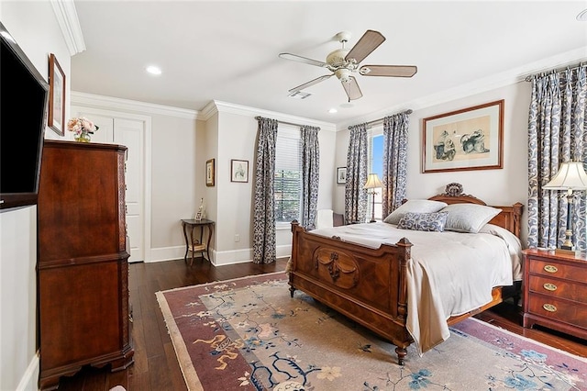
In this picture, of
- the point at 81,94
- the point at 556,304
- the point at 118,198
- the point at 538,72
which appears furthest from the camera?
the point at 81,94

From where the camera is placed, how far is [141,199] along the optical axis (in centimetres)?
474

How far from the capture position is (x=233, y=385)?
1.81m

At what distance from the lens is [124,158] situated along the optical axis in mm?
2014

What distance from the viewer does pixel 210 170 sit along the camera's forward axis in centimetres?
487

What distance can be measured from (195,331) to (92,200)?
1.42 meters

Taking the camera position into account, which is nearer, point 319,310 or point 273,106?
point 319,310

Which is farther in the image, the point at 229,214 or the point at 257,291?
the point at 229,214

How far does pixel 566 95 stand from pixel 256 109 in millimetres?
4052

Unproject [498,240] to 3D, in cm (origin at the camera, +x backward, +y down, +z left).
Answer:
(-289, 47, -215)

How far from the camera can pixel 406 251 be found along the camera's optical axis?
6.64 ft

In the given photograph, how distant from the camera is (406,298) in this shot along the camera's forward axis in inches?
80.1

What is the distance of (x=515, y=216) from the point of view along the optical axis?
3189 mm

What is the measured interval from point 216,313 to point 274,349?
894 millimetres

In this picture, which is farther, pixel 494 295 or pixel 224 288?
pixel 224 288

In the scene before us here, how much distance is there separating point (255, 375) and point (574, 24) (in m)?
3.81

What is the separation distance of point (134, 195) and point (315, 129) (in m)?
3.52

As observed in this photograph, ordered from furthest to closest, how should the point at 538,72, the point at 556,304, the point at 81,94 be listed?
the point at 81,94 > the point at 538,72 > the point at 556,304

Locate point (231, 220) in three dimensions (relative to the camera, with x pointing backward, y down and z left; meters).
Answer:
(-4.77, 0.44, 1.07)

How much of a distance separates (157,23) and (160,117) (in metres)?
2.70

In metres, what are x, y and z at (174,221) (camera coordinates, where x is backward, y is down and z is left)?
(-5.00, 0.47, 2.15)

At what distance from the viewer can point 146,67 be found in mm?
3252

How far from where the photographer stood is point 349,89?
290cm
